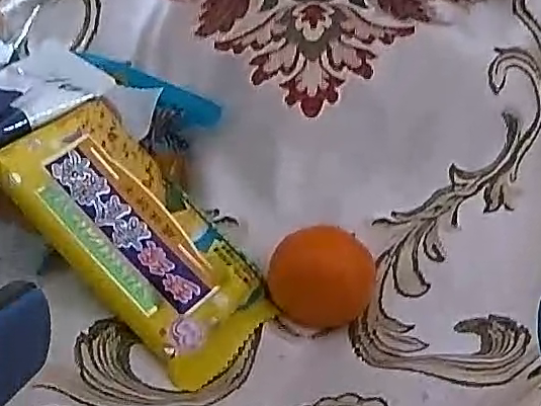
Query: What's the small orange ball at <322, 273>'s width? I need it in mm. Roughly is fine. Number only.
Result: 37
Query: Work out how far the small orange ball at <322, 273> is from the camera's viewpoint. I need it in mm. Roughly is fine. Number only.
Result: 243
